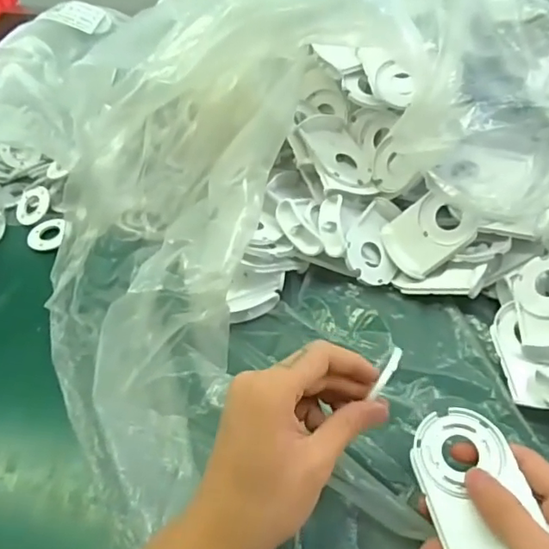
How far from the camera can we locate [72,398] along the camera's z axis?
42.3 centimetres

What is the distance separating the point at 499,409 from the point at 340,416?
15.3cm

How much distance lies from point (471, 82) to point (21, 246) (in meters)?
0.48

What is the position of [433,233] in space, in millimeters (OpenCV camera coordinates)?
(138, -35, 459)

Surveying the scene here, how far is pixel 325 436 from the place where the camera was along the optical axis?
0.970 ft

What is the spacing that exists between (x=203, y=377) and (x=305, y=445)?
13.2cm

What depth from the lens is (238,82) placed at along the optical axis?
47.8 cm

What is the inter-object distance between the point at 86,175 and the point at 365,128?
26.3 cm

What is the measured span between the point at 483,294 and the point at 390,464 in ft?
0.56

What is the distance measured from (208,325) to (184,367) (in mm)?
37

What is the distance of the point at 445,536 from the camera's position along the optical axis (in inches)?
11.81

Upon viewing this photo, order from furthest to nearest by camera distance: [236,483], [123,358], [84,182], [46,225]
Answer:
[46,225] > [84,182] > [123,358] > [236,483]

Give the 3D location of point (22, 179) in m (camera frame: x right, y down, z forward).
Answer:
(-0.294, -0.111, 0.625)

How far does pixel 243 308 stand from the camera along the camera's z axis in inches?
18.02

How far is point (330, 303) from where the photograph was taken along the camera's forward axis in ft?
1.53

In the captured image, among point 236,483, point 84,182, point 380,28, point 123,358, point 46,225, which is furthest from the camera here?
point 46,225

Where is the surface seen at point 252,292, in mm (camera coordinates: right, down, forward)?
(-18, 15, 468)

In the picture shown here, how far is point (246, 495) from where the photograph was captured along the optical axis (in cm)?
27.6

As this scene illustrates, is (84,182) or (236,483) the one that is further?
(84,182)

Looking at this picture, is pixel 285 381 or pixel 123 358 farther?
pixel 123 358

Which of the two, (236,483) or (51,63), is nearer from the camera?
(236,483)

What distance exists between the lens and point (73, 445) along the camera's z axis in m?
0.41

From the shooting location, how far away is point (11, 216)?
590 mm
